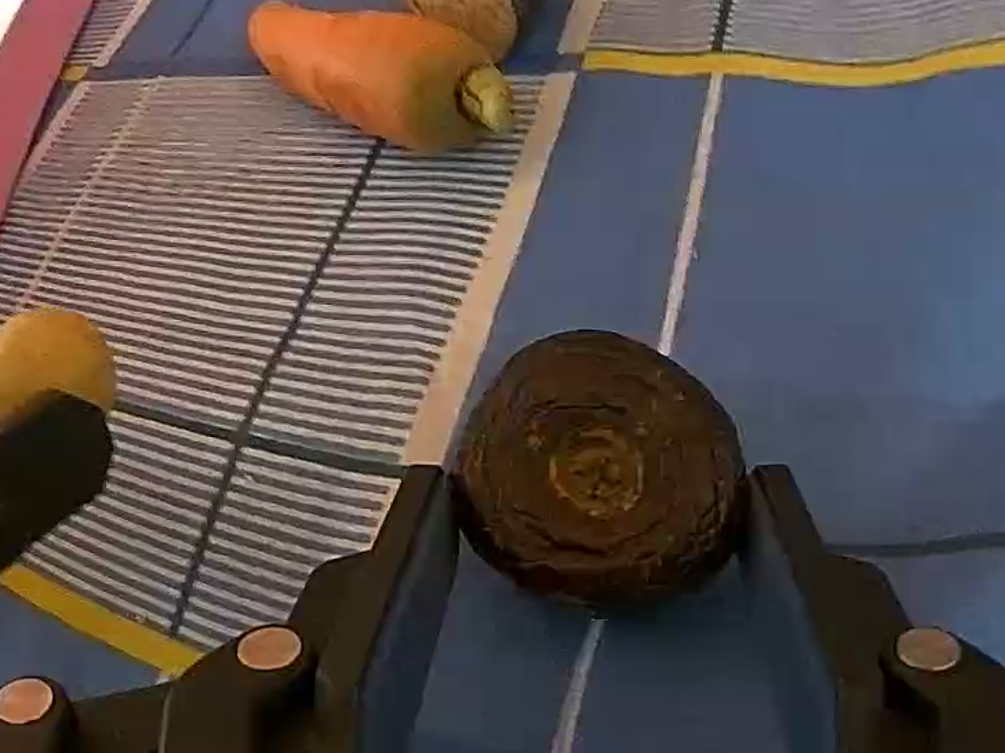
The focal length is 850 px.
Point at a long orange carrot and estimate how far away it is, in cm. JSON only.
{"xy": [403, 77], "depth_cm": 17.6}
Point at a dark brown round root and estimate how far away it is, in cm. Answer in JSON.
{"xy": [601, 469], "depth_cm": 10.9}
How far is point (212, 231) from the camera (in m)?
0.192
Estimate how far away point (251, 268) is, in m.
0.183
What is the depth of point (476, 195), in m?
0.182
